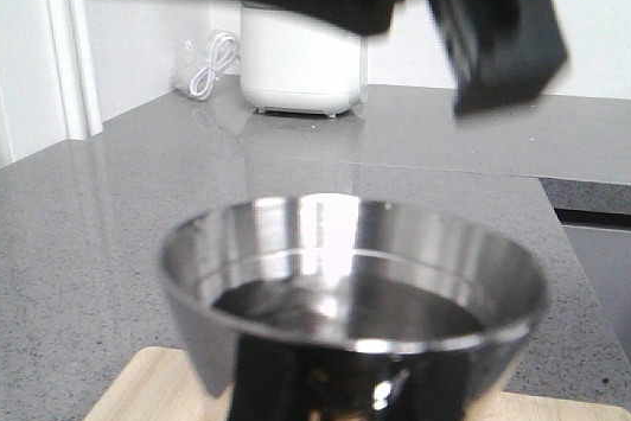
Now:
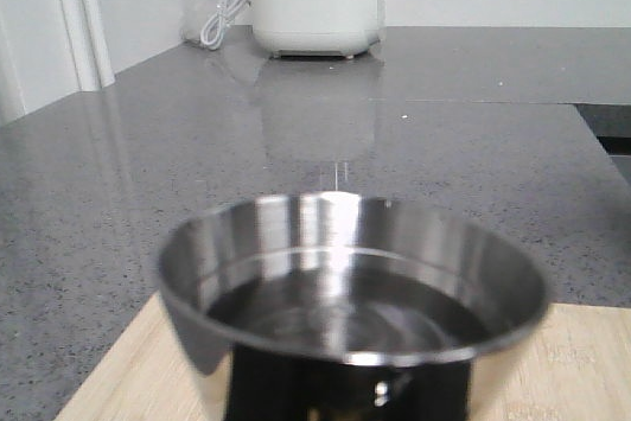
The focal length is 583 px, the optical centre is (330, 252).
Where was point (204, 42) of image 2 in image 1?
[193, 92]
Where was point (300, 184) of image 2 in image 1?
hidden
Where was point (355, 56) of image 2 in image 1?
[337, 115]
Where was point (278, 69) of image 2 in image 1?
[262, 124]
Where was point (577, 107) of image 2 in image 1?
[541, 181]
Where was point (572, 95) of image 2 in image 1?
[538, 168]
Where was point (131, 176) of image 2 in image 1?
[112, 234]
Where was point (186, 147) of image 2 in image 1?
[168, 205]
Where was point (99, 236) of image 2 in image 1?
[76, 299]
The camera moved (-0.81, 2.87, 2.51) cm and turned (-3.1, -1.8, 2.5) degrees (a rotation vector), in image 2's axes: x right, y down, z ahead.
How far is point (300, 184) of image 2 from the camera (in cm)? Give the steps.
Same point in image 1: hidden, so can't triangulate
Depth ≈ 48.4 cm
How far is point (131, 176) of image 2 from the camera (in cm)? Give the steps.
Same point in image 1: (112, 234)
Lens distortion: small
Without the rotation = (112, 234) rotated by (3.1, 1.8, -2.5) degrees = (131, 212)
Shift in y = 212 − 176 = 36 px
Pixels from centre = 212 − 252 = -40 px
Depth = (focal length × move down − pixels from centre × move ahead) / shift = (583 × 2.87 − (-40) × 2.51) / 36 = (1673.21 − (-100.4)) / 36 = 1773.61 / 36 = 49.3 cm
